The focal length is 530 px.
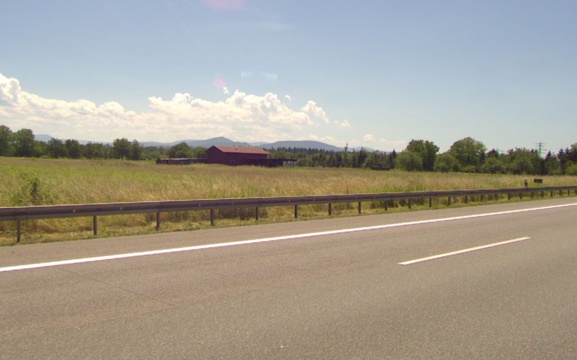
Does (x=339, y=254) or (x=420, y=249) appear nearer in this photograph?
(x=339, y=254)

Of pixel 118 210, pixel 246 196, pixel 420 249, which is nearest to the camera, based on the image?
pixel 420 249

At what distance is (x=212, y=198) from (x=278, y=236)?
10.4 feet

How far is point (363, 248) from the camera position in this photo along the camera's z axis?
36.0 ft

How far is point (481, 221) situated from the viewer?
56.6 feet

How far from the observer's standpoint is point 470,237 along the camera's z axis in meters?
12.9

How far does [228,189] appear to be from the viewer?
19.6 metres

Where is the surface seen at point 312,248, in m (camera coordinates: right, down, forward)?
(0.45, 1.32, 10.75)

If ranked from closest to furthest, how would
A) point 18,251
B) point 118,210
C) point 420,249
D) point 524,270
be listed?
point 524,270 → point 18,251 → point 420,249 → point 118,210

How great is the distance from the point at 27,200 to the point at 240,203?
6.31 meters

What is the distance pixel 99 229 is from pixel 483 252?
30.3 feet

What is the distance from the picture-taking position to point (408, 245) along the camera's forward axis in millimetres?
11491

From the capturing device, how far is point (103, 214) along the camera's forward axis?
1345 cm

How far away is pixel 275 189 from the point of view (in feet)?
68.8

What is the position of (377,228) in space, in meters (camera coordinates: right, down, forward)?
(2.37, 1.28, 15.01)

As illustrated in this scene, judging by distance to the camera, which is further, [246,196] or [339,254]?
[246,196]

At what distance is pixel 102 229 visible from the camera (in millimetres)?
13629

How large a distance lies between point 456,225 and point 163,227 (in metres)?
8.49

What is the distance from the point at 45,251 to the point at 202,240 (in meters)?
3.38

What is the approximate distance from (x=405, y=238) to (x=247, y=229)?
157 inches

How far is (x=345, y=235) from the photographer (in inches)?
525

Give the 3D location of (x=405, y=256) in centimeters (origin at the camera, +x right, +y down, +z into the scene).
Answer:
(208, 133, 999)

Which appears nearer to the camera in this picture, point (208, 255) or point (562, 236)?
point (208, 255)
